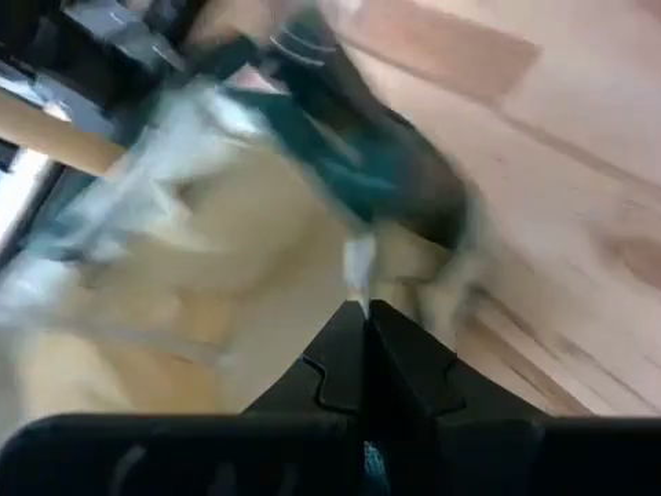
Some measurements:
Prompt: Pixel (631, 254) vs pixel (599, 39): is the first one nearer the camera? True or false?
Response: True.

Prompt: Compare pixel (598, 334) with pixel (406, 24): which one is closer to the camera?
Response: Closer: pixel (598, 334)

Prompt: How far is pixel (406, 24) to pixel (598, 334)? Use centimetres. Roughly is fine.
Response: Estimated: 22 centimetres.

